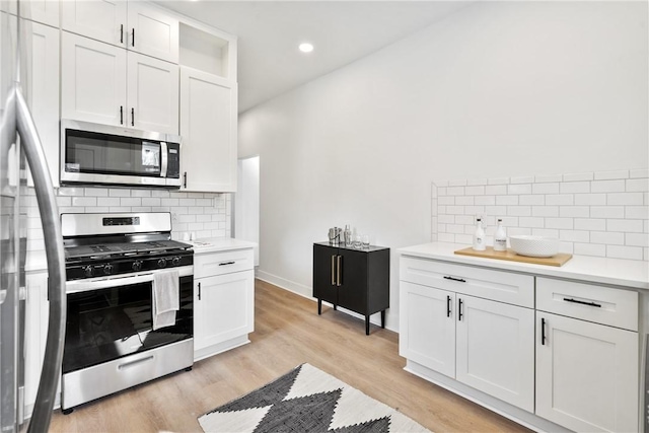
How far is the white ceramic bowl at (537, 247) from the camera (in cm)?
191.0
